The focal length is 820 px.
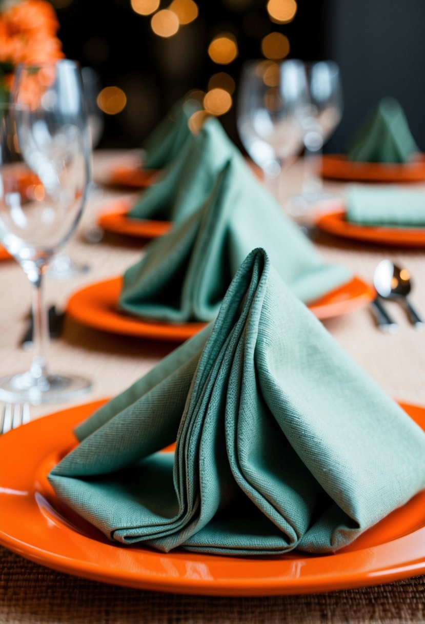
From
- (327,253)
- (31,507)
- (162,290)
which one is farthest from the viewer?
(327,253)

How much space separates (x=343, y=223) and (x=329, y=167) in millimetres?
758

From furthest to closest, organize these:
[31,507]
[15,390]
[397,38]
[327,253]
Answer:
1. [397,38]
2. [327,253]
3. [15,390]
4. [31,507]

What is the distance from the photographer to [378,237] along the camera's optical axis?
3.91 feet

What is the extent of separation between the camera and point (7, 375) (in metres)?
0.72

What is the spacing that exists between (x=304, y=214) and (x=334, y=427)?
1.09 metres

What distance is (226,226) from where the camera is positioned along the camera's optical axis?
2.68ft

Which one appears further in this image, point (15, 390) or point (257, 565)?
point (15, 390)

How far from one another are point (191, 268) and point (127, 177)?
1071 millimetres

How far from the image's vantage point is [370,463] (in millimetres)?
433

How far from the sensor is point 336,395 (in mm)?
462

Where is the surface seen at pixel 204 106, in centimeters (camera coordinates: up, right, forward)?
(101, -4, 404)

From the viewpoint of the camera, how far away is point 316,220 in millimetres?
1354

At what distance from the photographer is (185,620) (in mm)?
377

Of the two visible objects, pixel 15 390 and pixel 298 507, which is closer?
pixel 298 507

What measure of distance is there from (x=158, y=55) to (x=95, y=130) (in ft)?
7.50

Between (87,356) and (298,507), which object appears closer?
(298,507)

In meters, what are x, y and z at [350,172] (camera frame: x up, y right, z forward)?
(0.33, 0.32, 1.92)

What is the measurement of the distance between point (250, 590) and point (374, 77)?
371 centimetres

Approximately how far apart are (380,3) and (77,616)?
368cm

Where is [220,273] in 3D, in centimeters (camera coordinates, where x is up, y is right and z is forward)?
(4, 1, 81)

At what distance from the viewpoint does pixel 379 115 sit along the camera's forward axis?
5.85 feet

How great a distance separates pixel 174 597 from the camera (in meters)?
0.40
